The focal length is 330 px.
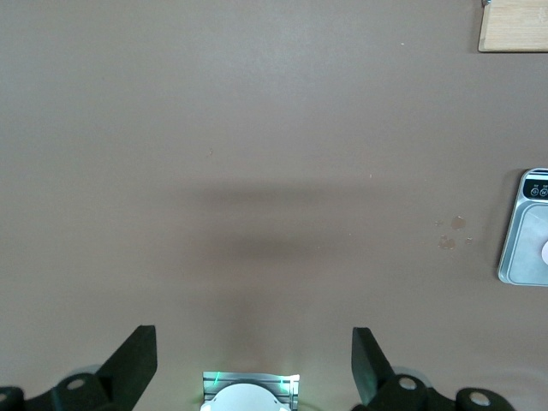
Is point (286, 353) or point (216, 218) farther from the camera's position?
point (286, 353)

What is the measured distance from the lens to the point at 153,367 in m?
0.149

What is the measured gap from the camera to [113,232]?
58.7 cm

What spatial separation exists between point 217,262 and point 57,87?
382 millimetres

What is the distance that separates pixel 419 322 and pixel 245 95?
0.518 metres

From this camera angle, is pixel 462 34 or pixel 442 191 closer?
pixel 462 34

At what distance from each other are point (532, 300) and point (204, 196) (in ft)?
2.051

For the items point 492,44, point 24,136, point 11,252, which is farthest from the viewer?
point 11,252

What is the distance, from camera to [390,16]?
1.569 feet

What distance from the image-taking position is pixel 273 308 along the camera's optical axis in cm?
62.4

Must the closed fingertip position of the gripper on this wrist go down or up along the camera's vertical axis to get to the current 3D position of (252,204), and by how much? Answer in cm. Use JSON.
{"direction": "up", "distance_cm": 7.1}

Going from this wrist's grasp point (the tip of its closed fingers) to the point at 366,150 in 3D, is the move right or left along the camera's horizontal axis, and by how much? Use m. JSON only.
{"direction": "right", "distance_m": 0.156}

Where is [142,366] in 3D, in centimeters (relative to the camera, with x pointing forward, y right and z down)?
(13.6, -5.5, 6.5)

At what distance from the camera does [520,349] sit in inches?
25.06

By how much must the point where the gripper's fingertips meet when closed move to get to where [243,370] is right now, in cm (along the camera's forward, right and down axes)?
(50.4, -5.7, 26.4)

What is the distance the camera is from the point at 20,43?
0.500 meters

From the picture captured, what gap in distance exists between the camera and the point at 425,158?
0.537m

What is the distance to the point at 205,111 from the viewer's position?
0.524 meters

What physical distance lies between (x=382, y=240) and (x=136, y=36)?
51.2 centimetres

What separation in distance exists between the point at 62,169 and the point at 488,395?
2.089ft

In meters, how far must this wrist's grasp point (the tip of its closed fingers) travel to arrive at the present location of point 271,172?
0.404

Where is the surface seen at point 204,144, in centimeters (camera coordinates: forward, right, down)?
(53.8, -11.8, -10.6)

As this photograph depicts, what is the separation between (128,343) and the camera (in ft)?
0.427

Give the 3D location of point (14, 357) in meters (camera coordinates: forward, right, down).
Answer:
(0.671, -0.534, 0.302)

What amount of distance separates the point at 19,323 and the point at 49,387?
0.526 feet

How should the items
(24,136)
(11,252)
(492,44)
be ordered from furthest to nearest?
(11,252) > (24,136) > (492,44)

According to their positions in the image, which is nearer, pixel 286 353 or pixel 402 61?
pixel 402 61
